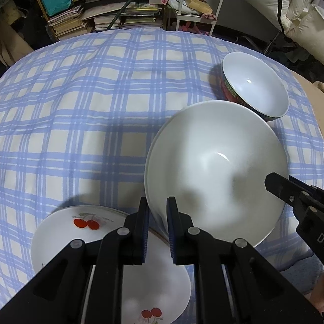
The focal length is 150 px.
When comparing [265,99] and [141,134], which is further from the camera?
[265,99]

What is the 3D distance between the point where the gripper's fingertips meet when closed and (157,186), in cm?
1.5

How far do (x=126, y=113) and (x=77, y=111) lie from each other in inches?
2.62

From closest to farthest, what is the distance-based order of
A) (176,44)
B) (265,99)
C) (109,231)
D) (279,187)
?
(279,187)
(109,231)
(265,99)
(176,44)

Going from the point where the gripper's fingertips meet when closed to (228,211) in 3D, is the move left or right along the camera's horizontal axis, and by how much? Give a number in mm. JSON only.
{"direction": "right", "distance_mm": 77}

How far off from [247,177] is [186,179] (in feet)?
0.23

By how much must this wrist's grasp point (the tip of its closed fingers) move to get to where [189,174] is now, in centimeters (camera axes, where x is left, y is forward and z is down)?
(-3.3, 3.1, -2.2)

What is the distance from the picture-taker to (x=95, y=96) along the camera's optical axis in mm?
179

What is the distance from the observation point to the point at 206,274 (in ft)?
0.16

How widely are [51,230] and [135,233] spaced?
0.406ft

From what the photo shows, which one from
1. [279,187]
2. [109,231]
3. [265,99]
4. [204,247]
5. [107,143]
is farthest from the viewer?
[265,99]

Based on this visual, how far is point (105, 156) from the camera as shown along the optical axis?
0.17 m

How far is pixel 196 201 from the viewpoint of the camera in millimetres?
158

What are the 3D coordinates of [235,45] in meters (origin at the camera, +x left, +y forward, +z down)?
(-0.172, 0.247, -0.266)

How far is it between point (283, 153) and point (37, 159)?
288 mm

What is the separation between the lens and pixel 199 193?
0.16 m

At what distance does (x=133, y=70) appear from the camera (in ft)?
0.66

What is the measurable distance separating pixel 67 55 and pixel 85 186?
0.26 meters

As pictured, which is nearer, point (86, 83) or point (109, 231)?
point (109, 231)

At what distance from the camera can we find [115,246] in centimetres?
6.4

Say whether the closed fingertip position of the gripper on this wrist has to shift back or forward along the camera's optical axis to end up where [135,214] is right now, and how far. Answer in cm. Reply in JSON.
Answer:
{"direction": "back", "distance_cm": 3.4}

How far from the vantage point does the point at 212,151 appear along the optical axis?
16.5 cm

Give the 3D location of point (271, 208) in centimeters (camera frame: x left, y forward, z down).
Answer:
(-10.8, 11.7, 4.5)

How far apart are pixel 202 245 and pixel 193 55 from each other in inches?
10.60

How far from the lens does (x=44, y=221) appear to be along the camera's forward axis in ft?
0.39

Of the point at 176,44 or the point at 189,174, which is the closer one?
the point at 189,174

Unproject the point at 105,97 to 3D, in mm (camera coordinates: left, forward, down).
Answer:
(75, 183, -86)
